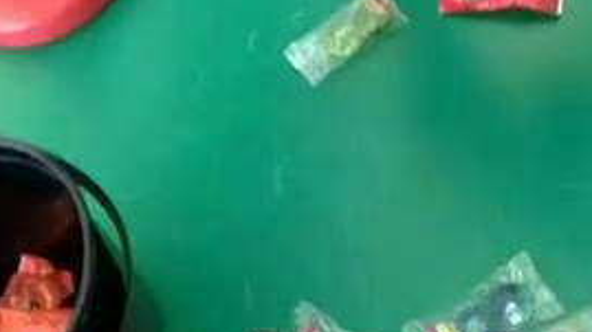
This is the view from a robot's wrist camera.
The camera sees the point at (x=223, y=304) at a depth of 40 centimetres.
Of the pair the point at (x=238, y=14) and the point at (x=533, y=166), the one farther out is the point at (x=238, y=14).
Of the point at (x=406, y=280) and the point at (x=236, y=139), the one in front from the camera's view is the point at (x=406, y=280).
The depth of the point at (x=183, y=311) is 40 centimetres.
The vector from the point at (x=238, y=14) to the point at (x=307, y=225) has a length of 17 centimetres.
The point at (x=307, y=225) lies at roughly 41 centimetres from the camera.
